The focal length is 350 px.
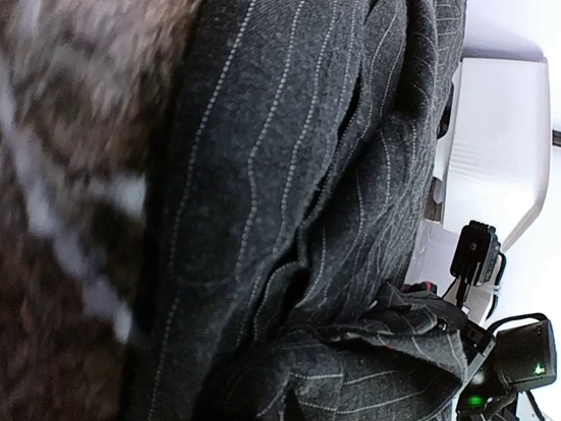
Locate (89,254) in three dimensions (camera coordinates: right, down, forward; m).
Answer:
(-0.031, 0.007, 0.050)

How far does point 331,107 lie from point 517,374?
324 millimetres

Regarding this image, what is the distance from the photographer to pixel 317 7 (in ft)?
0.25

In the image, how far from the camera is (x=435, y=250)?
2.468 feet

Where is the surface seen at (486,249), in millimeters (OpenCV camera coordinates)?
(175, 32, 260)

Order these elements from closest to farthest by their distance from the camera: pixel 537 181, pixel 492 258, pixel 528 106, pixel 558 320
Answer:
pixel 492 258
pixel 537 181
pixel 528 106
pixel 558 320

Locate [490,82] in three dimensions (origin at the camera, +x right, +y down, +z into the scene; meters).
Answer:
(0.326, -0.198, 0.451)

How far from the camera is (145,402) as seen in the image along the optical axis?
0.207 feet

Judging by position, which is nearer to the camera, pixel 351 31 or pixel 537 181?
pixel 351 31

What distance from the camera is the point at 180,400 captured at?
0.07m

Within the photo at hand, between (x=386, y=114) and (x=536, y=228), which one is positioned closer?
(x=386, y=114)

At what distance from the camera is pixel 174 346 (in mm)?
67

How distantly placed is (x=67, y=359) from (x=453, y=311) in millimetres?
282

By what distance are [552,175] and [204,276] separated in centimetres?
91.5

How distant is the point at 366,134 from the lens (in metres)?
0.13

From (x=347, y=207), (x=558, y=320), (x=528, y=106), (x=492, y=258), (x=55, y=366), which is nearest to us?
(x=55, y=366)

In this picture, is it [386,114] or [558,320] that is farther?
[558,320]

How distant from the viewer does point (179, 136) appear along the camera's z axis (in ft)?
0.20

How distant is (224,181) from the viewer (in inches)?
2.67

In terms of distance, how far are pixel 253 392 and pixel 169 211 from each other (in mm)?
52

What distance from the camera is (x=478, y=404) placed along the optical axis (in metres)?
0.29

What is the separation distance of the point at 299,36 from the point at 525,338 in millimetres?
339

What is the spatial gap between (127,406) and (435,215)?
697 millimetres
